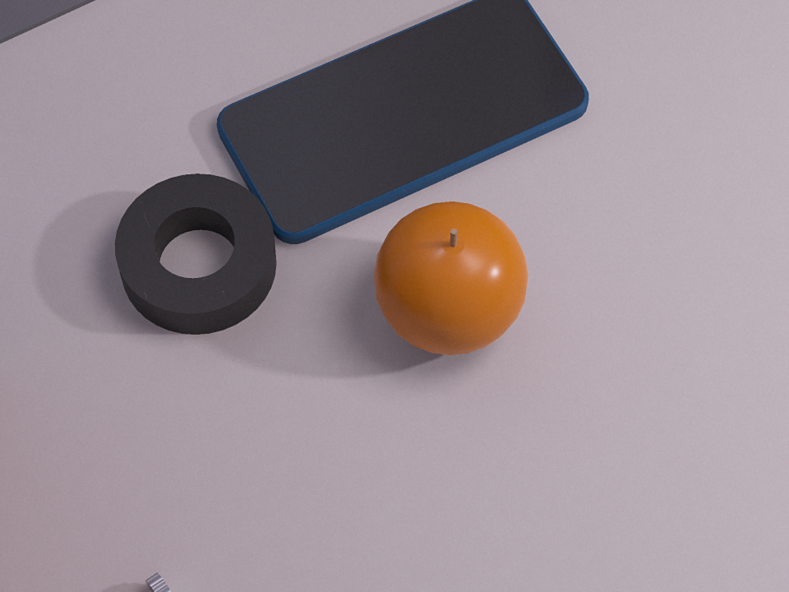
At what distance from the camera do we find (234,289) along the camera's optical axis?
2.349 ft

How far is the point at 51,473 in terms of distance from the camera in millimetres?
702

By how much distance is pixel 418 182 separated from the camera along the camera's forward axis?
0.75m

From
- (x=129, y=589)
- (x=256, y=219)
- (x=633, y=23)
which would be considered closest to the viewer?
(x=129, y=589)

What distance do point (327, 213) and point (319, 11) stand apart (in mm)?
106

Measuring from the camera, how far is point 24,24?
79.2 centimetres

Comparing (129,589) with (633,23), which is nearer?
(129,589)

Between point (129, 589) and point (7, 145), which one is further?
point (7, 145)

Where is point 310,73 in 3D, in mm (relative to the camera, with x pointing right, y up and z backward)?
(-36, 94, -774)

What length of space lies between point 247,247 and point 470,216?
9.3 centimetres

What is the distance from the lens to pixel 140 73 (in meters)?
0.78

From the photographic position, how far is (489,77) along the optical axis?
77.4cm

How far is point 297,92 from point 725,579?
267 mm

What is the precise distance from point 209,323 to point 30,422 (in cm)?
7.9

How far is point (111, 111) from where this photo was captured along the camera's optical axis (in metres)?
0.78

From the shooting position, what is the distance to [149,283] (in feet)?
2.35

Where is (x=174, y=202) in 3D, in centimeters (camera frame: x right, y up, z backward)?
(-8.8, 3.7, -73.3)
